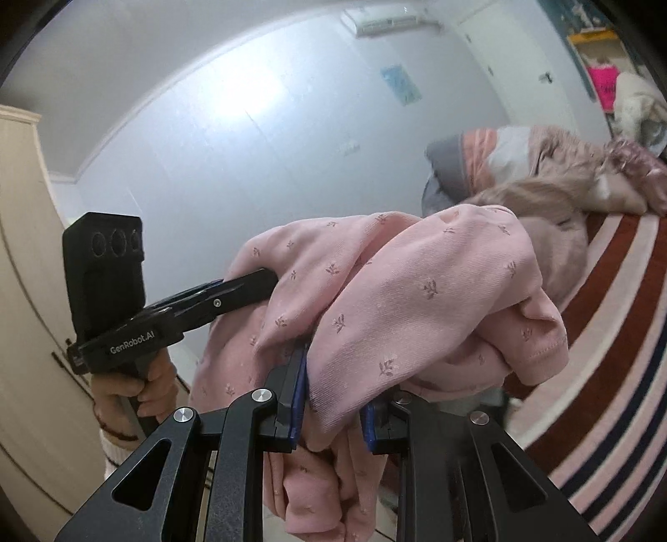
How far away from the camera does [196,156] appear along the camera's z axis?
1653mm

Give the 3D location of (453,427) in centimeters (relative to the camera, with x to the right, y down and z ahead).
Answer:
(3.7, 4.3, 6.1)

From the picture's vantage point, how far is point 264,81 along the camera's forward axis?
1.581m

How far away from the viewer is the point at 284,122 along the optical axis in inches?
67.83

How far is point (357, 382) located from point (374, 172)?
216.0cm

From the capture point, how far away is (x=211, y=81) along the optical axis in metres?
1.483

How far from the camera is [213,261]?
1.890 metres

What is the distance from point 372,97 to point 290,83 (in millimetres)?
723

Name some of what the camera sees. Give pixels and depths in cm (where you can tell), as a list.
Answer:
- pink garment (417, 300): 8.6 cm
- cream wardrobe (25, 292)

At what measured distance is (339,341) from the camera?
0.299 ft

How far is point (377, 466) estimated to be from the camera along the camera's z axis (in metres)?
0.097

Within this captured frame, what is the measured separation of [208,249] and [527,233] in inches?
78.60

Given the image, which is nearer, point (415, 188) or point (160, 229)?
point (160, 229)

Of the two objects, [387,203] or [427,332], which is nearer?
[427,332]

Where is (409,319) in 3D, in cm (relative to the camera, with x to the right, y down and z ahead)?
(2.8, 1.3, 8.5)

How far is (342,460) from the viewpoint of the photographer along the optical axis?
0.333 ft

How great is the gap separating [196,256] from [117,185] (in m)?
1.059
